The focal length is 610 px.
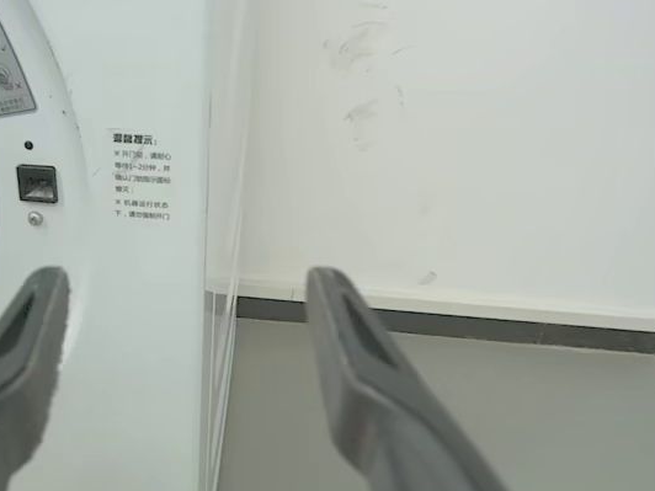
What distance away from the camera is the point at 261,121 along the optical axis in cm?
90.6

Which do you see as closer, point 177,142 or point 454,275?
point 177,142

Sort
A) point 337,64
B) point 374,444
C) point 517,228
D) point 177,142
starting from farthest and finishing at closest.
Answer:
point 517,228 > point 337,64 > point 177,142 > point 374,444

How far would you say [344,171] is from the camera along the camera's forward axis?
94.7cm

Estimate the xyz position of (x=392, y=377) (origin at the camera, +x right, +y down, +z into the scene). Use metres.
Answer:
(0.009, 0.019, 0.091)

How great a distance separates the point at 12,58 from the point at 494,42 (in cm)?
70.7

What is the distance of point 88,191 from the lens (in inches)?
12.06

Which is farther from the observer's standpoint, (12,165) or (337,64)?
(337,64)

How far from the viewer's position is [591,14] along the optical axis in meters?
0.851

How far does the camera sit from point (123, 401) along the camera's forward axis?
1.222 ft

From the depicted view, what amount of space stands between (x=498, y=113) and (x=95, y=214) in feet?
2.339

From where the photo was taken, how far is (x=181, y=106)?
0.288 meters

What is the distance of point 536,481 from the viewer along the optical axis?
2.726 ft

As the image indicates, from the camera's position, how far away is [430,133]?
92.1cm

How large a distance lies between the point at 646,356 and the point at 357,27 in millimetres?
707

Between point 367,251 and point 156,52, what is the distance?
0.756m

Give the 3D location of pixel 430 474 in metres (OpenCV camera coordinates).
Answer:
(0.012, 0.028, 0.079)

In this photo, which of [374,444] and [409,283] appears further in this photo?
[409,283]

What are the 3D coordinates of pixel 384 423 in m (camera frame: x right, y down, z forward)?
(0.007, 0.024, 0.086)

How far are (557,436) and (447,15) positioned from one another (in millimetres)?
584

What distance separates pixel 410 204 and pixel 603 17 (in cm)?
33.5

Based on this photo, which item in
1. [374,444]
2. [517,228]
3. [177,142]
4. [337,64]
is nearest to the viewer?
[374,444]

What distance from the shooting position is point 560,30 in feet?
2.821
